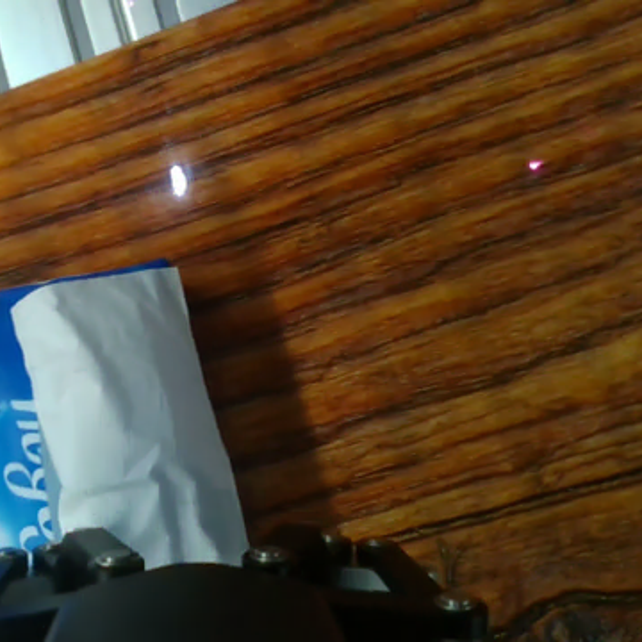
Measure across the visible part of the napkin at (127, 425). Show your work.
True size ~ 5.8 cm
Edges: (44, 444), (211, 408)
Size in pixels = sqrt((211 - 44)**2 + (444 - 408)**2) = 171 px
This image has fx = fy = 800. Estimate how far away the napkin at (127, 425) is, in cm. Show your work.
Distance = focal length * true size / size in pixels = 800 * 5.8 / 171 = 27.1 cm
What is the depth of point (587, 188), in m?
0.321
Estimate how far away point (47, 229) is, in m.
0.341
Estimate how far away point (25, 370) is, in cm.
27.8
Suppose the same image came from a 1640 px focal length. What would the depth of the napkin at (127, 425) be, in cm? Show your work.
Distance = focal length * true size / size in pixels = 1640 * 5.8 / 171 = 55.6 cm
